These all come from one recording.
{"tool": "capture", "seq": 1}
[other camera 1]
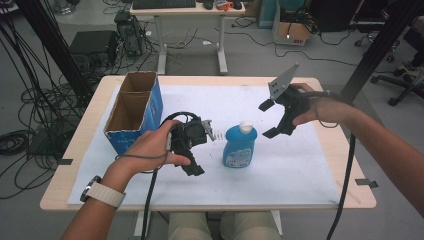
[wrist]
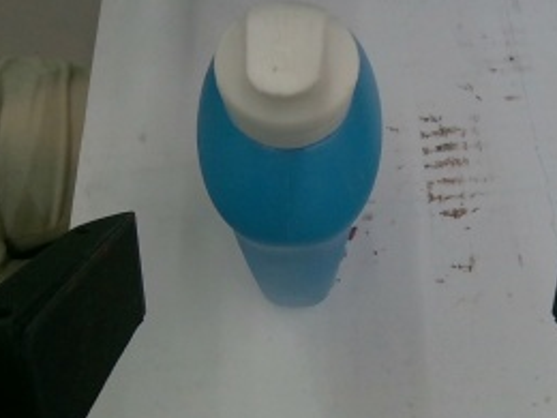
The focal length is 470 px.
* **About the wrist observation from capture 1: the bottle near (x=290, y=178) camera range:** 11.7 centimetres
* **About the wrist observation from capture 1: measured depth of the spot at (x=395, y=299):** 27.2 centimetres
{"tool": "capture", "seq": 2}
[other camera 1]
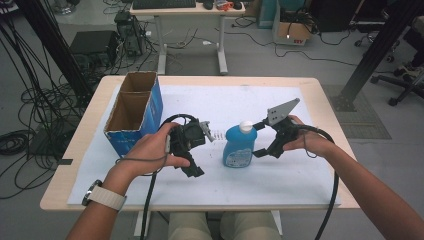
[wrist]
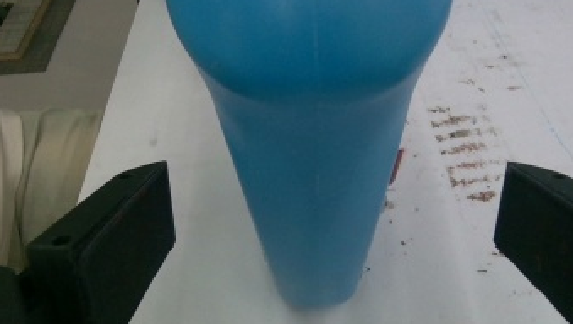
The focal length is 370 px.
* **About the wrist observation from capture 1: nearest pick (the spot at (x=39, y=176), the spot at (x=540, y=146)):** the spot at (x=540, y=146)
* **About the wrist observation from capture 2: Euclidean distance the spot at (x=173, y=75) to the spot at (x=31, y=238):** 22.0 centimetres
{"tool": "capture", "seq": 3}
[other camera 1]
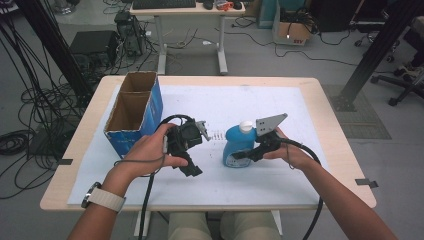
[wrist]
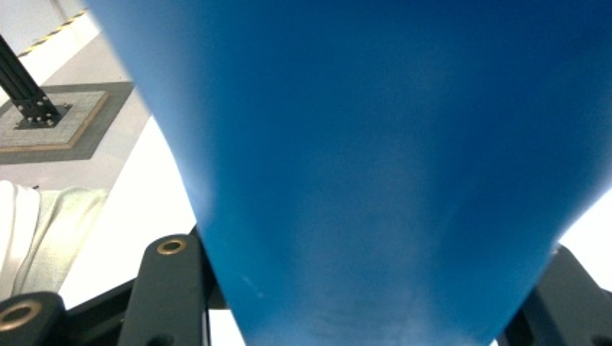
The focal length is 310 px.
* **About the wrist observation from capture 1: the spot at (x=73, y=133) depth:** 44.5 centimetres
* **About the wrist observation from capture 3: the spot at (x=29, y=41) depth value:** 219.4 centimetres
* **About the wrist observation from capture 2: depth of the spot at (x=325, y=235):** 10.1 centimetres
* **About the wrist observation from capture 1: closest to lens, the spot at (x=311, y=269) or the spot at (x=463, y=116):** the spot at (x=311, y=269)
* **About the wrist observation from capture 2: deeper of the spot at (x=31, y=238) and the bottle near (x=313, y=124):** the spot at (x=31, y=238)
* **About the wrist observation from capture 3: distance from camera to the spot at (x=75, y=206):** 33.1 centimetres
